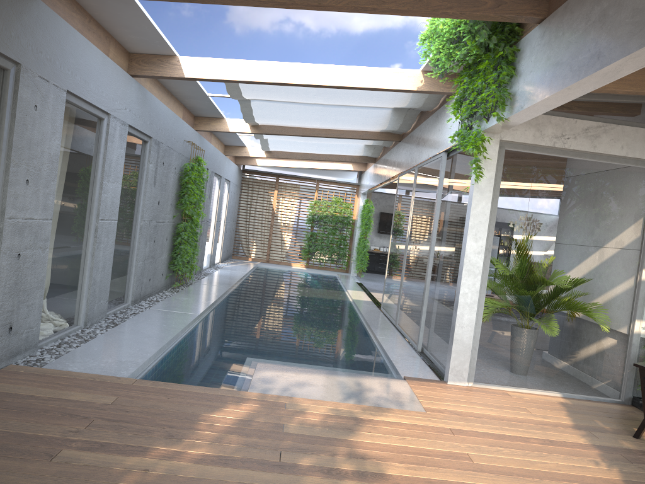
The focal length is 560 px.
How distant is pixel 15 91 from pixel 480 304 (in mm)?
4768

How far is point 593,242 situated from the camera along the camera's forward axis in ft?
19.8

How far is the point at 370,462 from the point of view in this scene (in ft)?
12.1

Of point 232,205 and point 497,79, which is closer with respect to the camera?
point 497,79

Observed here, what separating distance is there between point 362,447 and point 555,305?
3.17 m

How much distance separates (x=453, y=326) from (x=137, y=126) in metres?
4.77

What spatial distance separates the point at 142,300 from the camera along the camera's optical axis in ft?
28.4

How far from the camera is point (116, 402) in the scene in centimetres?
420

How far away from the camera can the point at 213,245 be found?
14989 mm

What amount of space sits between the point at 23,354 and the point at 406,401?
3495 mm

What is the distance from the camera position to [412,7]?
14.8ft

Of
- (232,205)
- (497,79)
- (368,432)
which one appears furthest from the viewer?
(232,205)

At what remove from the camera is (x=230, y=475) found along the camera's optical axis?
10.7 feet

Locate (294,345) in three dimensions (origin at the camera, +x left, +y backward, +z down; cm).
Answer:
(37, -733, 135)

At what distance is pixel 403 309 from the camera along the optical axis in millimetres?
8951

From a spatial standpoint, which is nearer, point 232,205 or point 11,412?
point 11,412

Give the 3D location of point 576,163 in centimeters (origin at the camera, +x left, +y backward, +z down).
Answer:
(-273, -600, -84)

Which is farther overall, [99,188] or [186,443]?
[99,188]

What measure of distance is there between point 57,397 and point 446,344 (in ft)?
13.7

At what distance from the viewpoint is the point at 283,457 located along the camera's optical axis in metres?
3.60

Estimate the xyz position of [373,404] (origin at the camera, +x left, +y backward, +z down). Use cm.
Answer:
(-46, -497, 144)

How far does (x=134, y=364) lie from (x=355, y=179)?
48.4 feet

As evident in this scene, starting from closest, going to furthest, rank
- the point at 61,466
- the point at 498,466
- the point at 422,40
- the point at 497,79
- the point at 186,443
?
the point at 61,466 → the point at 186,443 → the point at 498,466 → the point at 497,79 → the point at 422,40
